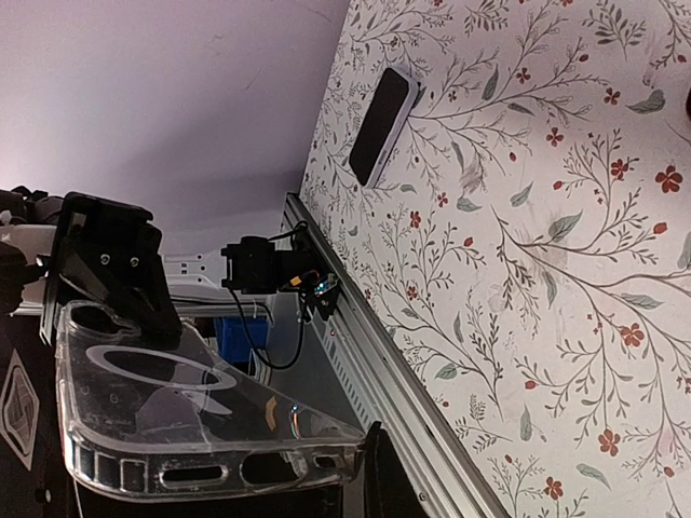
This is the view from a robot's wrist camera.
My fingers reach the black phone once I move 5.3 cm to the right, 8.0 cm up and 37.3 cm forward.
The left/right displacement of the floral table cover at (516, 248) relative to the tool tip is 13.0 cm to the right.
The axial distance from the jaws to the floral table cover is 17.8 cm.
